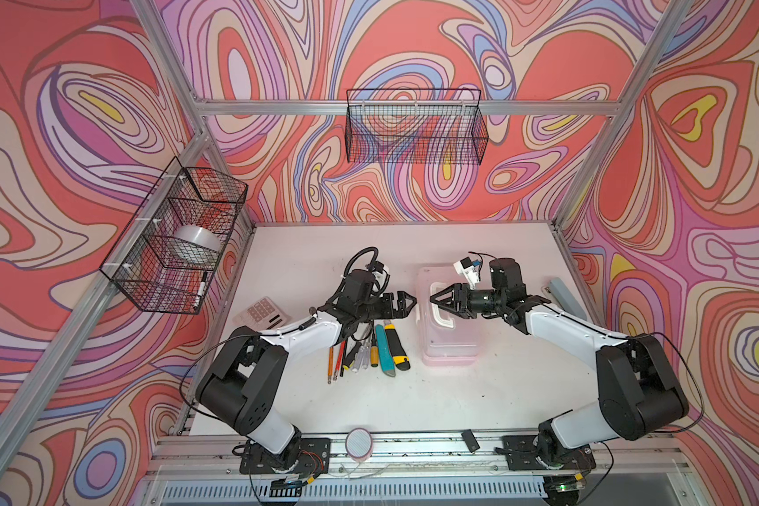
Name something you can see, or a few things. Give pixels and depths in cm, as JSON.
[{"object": "teal utility knife", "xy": [386, 361], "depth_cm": 88.9}, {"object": "small black block on rail", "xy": [472, 444], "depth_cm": 76.1}, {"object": "pink round tape dispenser", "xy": [359, 444], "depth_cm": 71.5}, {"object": "black yellow utility knife", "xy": [399, 358], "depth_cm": 88.9}, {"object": "grey tape roll", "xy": [194, 235], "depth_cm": 75.5}]
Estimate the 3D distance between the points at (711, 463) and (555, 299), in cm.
46.7
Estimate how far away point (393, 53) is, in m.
0.854
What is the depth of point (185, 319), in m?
0.893
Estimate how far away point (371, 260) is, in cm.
78.6
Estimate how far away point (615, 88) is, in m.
0.905
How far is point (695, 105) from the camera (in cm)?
71.5
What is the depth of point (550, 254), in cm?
117.3
